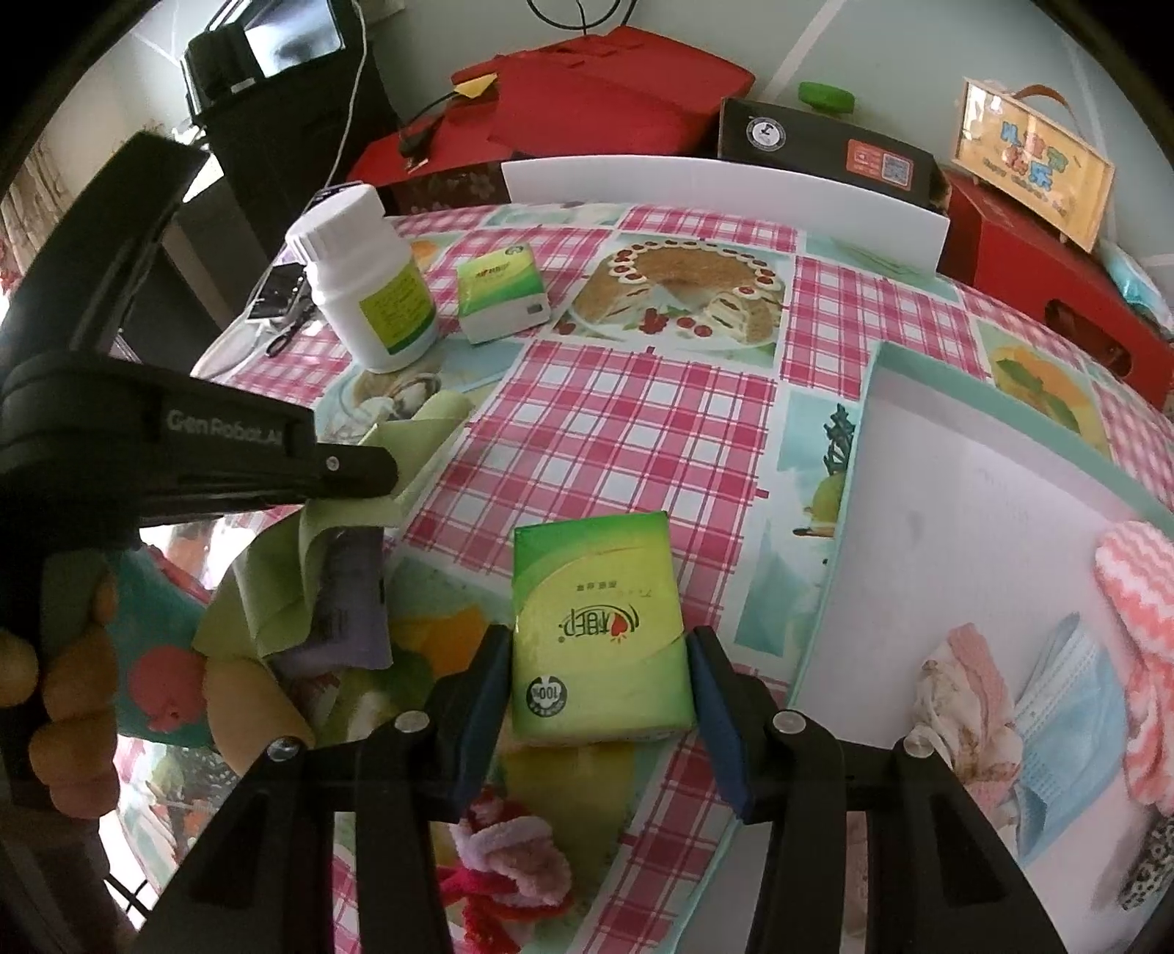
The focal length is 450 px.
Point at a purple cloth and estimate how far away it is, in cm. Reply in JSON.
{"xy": [356, 602], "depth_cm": 13.5}
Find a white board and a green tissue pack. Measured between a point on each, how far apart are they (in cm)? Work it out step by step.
White board: pixel (720, 191), depth ≈ 28.9 cm
Green tissue pack: pixel (599, 632), depth ≈ 11.4 cm
Offset in the image plane ≈ 31.3 cm
Depth offset = 28.9 − 11.4 = 17.5 cm
Total distance = √(offset in the image plane² + depth offset²) = √(31.3² + 17.5²) = 35.9 cm
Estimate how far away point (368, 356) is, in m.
0.216
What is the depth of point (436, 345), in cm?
23.8
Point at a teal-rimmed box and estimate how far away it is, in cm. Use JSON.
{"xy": [874, 441], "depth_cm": 15.8}
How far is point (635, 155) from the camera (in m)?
0.294
